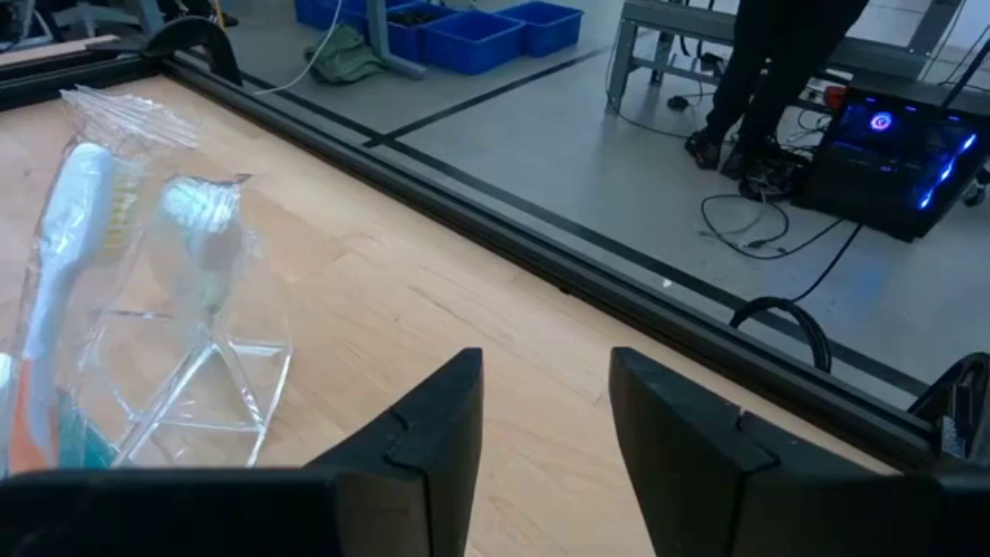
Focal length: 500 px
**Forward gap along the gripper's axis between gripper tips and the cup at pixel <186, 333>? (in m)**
0.163 meters

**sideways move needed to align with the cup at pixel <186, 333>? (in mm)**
left by 191 millimeters

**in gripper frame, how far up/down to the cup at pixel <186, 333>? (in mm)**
down by 74 millimeters

